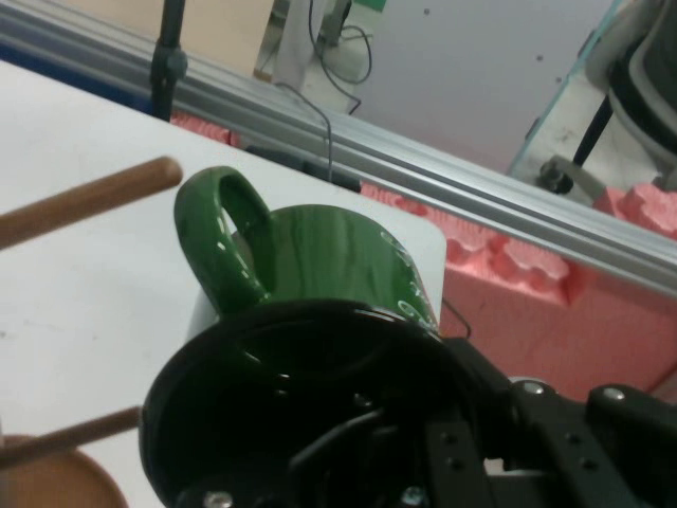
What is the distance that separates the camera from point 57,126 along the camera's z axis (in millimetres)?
615

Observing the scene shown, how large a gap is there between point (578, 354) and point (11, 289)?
94.5 centimetres

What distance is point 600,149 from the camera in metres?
2.161

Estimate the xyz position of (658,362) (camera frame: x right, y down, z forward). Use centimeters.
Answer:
(55.3, 19.0, 112.0)

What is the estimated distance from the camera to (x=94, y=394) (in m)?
0.443

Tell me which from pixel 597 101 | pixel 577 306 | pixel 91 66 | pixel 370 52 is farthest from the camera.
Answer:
pixel 597 101

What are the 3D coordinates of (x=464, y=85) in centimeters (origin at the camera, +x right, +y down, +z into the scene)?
(19.0, -25.4, 97.1)

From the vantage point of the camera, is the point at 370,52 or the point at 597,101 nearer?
the point at 370,52

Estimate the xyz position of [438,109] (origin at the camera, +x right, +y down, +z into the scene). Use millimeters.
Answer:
(154, -225, 1000)

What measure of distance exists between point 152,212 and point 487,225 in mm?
489

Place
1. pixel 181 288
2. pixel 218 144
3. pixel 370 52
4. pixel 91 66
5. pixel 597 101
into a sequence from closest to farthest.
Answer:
pixel 181 288
pixel 218 144
pixel 91 66
pixel 370 52
pixel 597 101

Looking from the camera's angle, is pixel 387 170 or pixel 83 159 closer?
pixel 83 159

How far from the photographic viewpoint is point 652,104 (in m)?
1.316

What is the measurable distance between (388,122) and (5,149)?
1.954 feet

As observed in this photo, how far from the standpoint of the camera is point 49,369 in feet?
1.460

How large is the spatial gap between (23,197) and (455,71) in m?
0.644

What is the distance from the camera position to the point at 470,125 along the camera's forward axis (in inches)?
39.81

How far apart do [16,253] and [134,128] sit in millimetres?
199

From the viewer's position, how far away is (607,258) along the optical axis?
0.910 m

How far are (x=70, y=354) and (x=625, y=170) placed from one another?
2.042m

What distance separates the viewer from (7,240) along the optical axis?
176mm

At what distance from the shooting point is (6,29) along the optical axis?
0.798 m

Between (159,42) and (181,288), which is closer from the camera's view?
(181,288)
